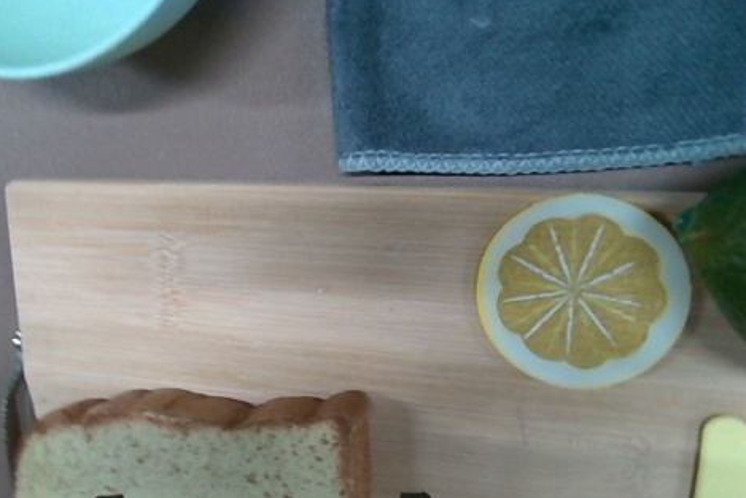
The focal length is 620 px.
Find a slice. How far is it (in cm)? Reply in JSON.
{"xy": [584, 291], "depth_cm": 17.9}
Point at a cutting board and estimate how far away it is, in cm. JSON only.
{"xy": [245, 291], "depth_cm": 21.5}
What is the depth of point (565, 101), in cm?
18.0
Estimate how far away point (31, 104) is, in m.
0.24
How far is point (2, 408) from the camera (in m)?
0.27
